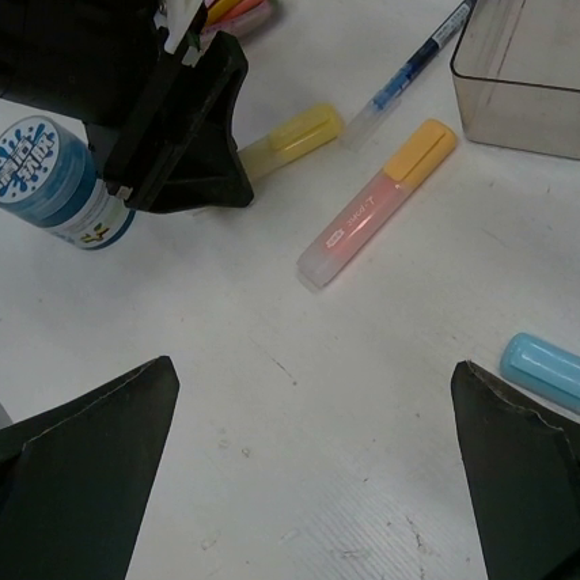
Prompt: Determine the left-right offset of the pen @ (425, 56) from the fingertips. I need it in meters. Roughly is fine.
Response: 0.06 meters right

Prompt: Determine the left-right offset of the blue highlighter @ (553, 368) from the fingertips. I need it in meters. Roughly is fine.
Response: 0.11 meters right

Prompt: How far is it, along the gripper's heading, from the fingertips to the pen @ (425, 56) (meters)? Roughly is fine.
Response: 0.25 meters

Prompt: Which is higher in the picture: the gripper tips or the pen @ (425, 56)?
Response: the pen @ (425, 56)

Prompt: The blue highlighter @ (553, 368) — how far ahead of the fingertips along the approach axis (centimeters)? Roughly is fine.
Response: 6 centimeters

